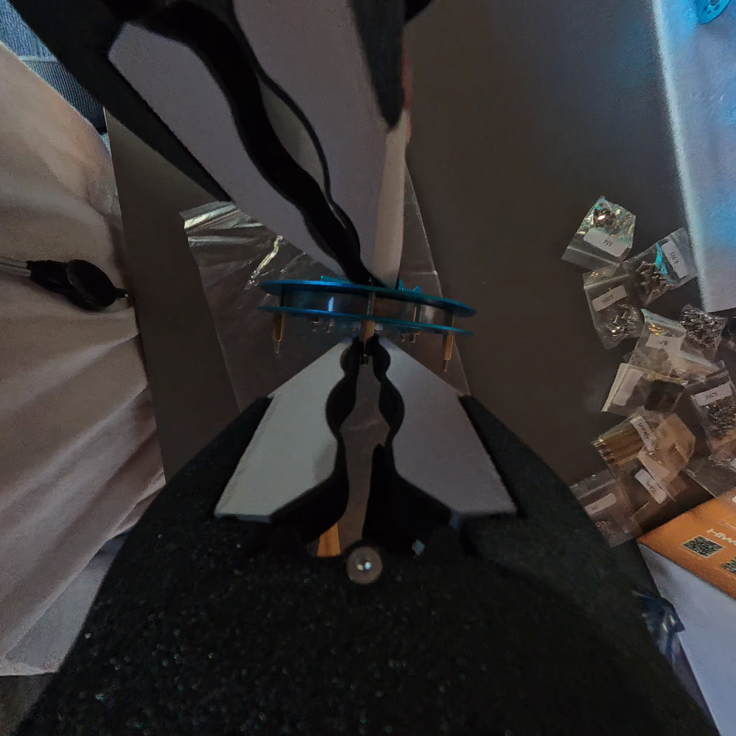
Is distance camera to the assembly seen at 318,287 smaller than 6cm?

No.

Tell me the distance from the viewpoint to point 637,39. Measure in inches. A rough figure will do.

Maybe 10in.

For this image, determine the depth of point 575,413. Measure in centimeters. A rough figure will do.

About 25cm from the camera.

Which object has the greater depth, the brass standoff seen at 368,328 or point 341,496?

The brass standoff seen at 368,328 is the farther one.

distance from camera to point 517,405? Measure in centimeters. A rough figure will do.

Close to 25cm.

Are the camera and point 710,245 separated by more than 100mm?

Yes.

